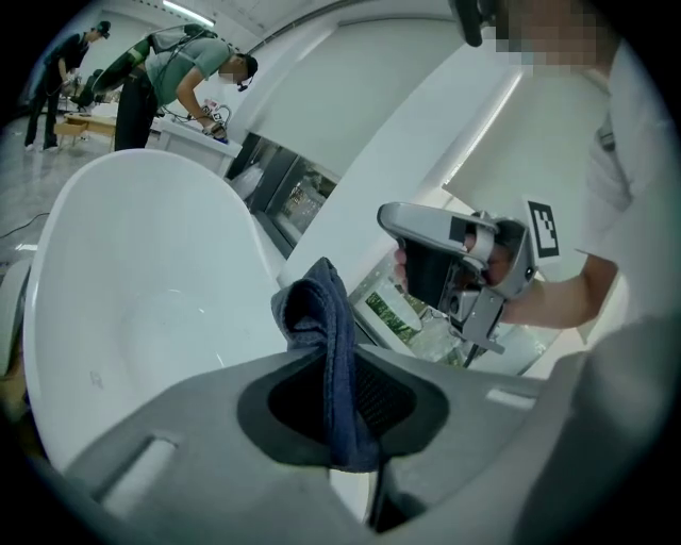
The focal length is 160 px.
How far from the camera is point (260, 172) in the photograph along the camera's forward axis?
1.12 m

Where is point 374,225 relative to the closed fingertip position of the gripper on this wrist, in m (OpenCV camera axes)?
(0.076, -0.172, 0.292)

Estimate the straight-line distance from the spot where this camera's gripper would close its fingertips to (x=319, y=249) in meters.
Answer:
0.40

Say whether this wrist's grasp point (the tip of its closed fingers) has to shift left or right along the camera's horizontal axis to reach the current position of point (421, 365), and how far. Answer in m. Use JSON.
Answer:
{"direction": "right", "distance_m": 0.034}

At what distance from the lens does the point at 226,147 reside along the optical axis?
66.9 cm

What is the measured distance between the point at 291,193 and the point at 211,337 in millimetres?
1104

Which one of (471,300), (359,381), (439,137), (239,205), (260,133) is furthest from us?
(260,133)

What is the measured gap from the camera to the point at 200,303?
614 millimetres

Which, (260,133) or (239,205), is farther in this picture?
(260,133)

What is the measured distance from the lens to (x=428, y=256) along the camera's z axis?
0.16 m

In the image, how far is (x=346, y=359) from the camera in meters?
0.09

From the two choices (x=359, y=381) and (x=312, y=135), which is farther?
(x=312, y=135)

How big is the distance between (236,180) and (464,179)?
1619mm

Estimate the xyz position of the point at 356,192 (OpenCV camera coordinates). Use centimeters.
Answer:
(4.4, -22.2, 42.4)

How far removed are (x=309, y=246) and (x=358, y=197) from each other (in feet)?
0.70

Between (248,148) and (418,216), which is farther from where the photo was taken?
(248,148)

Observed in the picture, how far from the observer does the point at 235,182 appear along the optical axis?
1.17m

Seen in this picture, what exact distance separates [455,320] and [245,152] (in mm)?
1999

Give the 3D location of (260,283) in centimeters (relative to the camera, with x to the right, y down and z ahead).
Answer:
(-27.8, 4.4, 51.4)

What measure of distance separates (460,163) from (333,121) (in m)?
0.63

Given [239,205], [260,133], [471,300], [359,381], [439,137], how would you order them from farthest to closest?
1. [260,133]
2. [239,205]
3. [439,137]
4. [471,300]
5. [359,381]

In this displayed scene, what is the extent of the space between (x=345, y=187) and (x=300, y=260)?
10.53 inches

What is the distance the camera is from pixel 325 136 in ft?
2.14

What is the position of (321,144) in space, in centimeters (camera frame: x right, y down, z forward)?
(-9.5, -61.8, 66.1)

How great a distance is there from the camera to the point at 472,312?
0.412 ft

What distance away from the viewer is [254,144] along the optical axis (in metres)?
1.25

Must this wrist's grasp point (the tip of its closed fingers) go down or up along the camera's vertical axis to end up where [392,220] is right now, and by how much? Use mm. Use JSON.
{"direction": "up", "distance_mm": 99}
